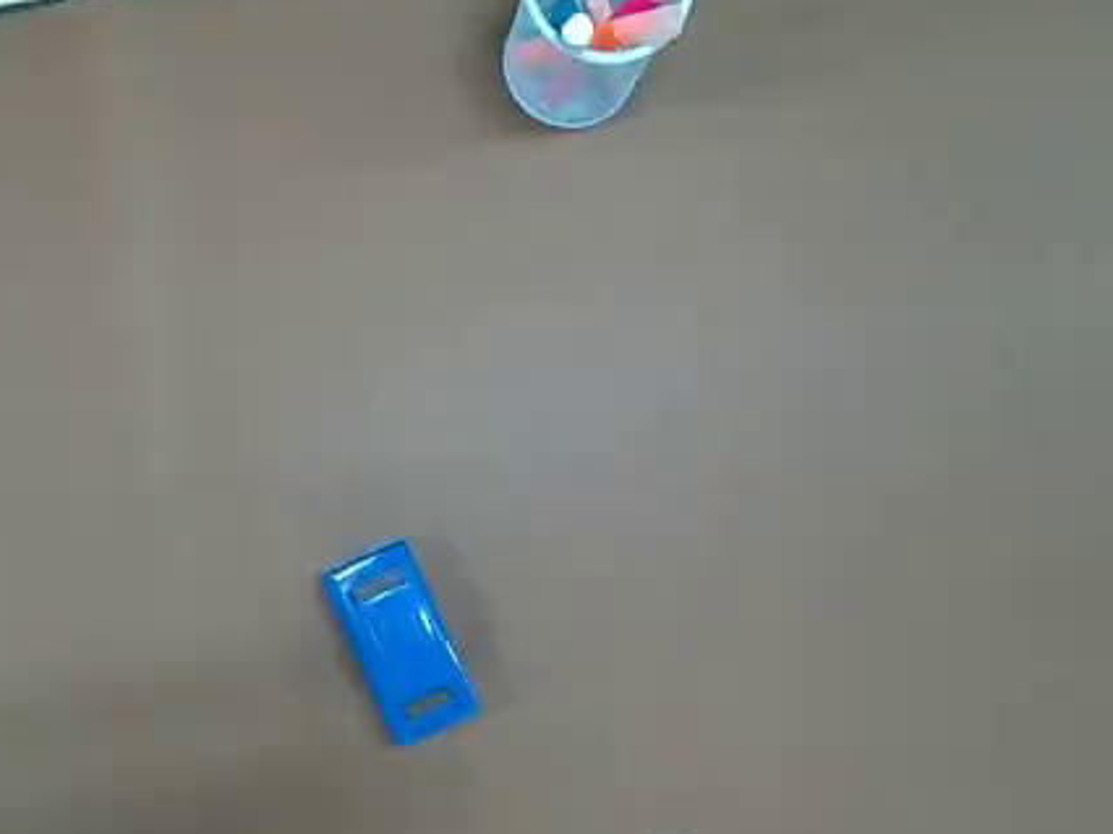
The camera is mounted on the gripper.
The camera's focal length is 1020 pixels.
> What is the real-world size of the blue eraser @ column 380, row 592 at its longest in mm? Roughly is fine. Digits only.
108
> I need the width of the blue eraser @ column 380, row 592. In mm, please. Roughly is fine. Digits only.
49
